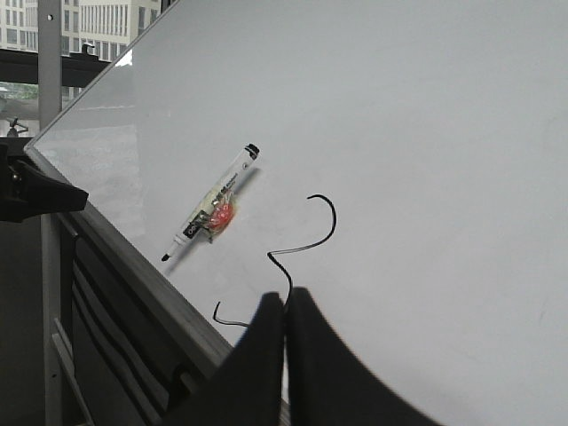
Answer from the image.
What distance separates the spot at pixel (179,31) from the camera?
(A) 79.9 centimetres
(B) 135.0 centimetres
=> (A) 79.9 centimetres
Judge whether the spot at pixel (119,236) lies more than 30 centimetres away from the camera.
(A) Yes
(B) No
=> (A) Yes
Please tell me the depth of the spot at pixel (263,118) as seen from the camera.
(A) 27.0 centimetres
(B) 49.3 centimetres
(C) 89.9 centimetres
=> (B) 49.3 centimetres
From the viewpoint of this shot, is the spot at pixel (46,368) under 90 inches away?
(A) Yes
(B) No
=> (A) Yes
